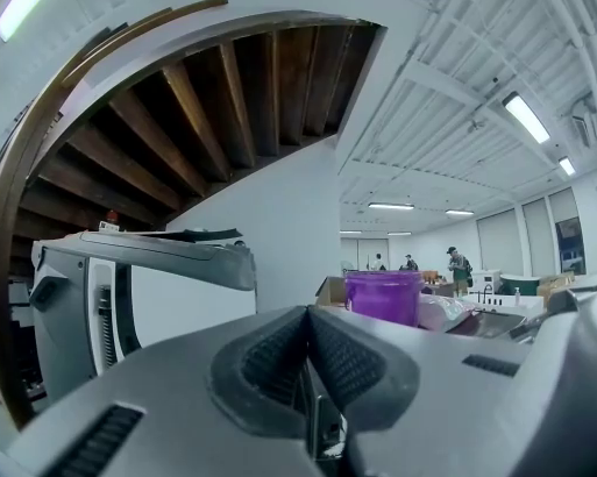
farther of the spot at pixel x=169, y=283 and the spot at pixel x=399, y=226	spot at pixel x=399, y=226
the spot at pixel x=403, y=173 depth value (m)	2.67
real distance the spot at pixel x=399, y=226 to the spot at pixel x=303, y=248 (m)	4.28
which farther the spot at pixel x=460, y=244 vs the spot at pixel x=283, y=258	spot at pixel x=460, y=244
Euclidean the spot at pixel x=460, y=244–the spot at pixel x=169, y=283 (m)	6.50
the spot at pixel x=303, y=248 depth value (m)	1.72
the spot at pixel x=254, y=246 depth from viewpoint (m)	1.63
